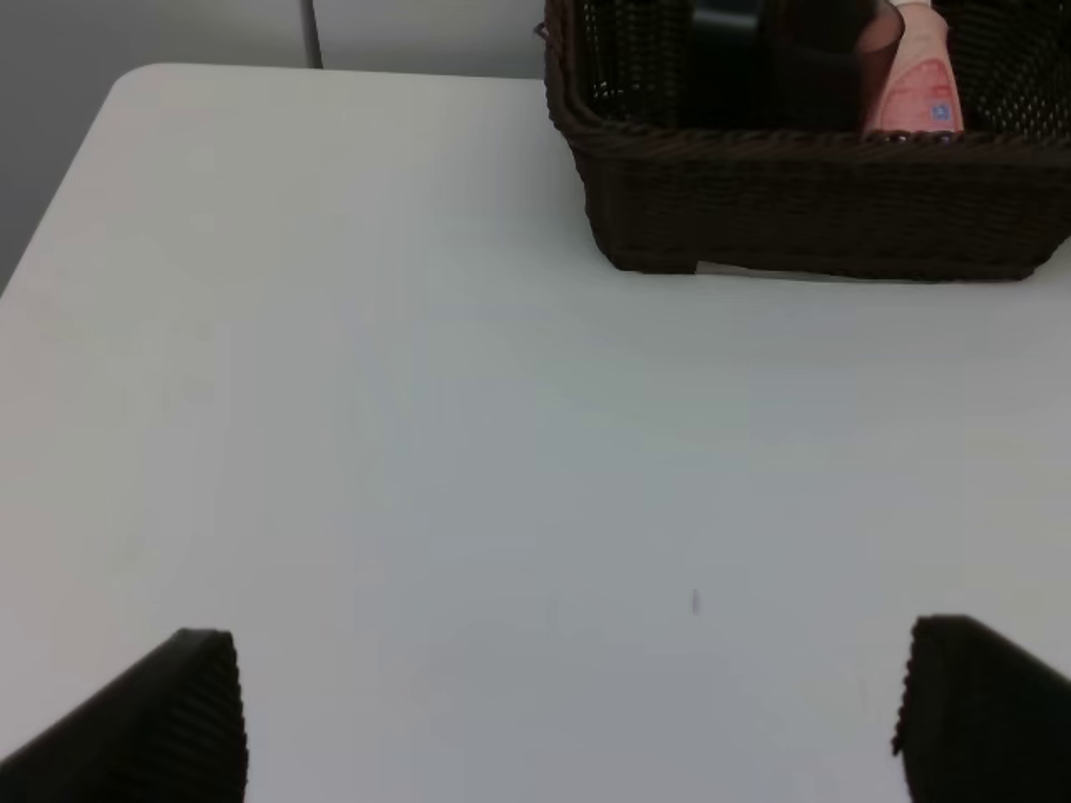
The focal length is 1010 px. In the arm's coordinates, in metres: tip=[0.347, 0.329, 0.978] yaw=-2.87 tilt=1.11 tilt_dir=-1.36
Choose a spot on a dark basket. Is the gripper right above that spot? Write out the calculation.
Dark basket: pixel (804, 201)
Going straight down, the gripper lands: below the picture
Error right in the picture ≈ 0.144 m
Error up in the picture ≈ 0.330 m
Picture right, in the arm's axes = (cos(yaw), sin(yaw)) = (cos(-2.87), sin(-2.87)) = (-0.963, -0.268)
Picture up, in the arm's axes = (-sin(yaw), cos(yaw)) = (0.268, -0.963)
Move = error right × picture right + error up × picture up = 0.144 × (-0.963, -0.268) + 0.330 × (0.268, -0.963) = (-0.050, -0.356) m
New position = tip + move = (0.347, 0.329) + (-0.050, -0.356) = (0.297, -0.027) m
Length of the move = √((-0.050)² + (-0.356)²) = 0.359 m
Lined up (within 0.02 m)? 0.359 ≥ 0.02, so no
